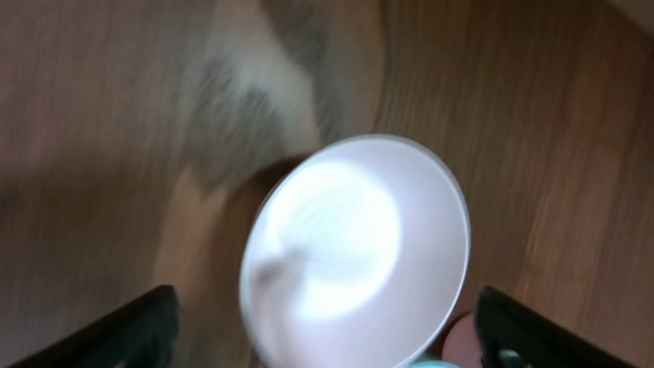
**Nearer to camera: the spot at pixel (479, 287), or the spot at pixel (57, 153)? Use a full sentence.**
Between the spot at pixel (57, 153) and the spot at pixel (479, 287), the nearer to the camera turns out to be the spot at pixel (57, 153).

**I want to know how far the spot at pixel (479, 287) is from the spot at pixel (93, 132). A rough figure will do. Use a full sentence.**
The actual distance between the spot at pixel (479, 287) and the spot at pixel (93, 132) is close to 26 cm.

**Identify whichever of the spot at pixel (567, 209) and the spot at pixel (93, 132) lies farther from the camera. Use a full sentence.**
Of the spot at pixel (567, 209) and the spot at pixel (93, 132), the one with the larger depth is the spot at pixel (567, 209).

**If I'm looking through this camera, how far away is the spot at pixel (556, 331)? A rough figure will do. Use a full sentence.**
From the viewpoint of this photo, the spot at pixel (556, 331) is 7 cm away.

